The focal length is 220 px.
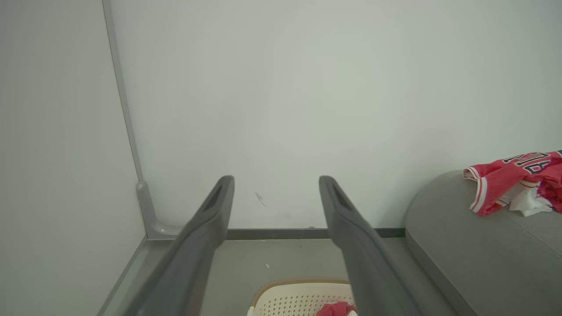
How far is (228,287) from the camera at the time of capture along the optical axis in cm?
56.4

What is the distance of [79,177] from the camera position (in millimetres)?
367

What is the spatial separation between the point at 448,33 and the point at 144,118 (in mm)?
770

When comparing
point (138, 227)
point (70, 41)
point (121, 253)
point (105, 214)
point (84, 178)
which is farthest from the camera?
point (138, 227)

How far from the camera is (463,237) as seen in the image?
1.660ft

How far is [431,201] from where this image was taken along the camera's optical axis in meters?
0.62

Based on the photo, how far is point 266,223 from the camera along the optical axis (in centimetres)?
71.4

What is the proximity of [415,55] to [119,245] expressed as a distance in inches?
33.40

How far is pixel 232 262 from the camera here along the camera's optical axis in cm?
63.2

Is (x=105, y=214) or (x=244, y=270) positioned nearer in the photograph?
(x=105, y=214)

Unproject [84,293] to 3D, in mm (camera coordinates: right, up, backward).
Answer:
(-375, -267, -378)

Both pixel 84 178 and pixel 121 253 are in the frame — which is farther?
pixel 121 253

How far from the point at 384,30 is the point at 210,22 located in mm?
390

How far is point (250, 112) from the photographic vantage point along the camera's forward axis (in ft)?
1.78

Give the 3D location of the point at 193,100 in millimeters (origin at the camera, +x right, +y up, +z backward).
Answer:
(-212, 125, -513)

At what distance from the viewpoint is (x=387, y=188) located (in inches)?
27.42

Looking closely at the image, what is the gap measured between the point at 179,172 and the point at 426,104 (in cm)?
70.8

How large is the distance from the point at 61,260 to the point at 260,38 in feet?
1.82

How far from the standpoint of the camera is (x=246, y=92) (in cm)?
52.0

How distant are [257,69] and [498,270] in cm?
67.8

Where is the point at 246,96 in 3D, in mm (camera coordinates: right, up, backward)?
(-87, 137, -523)

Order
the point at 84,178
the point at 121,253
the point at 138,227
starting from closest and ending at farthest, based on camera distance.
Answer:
the point at 84,178, the point at 121,253, the point at 138,227
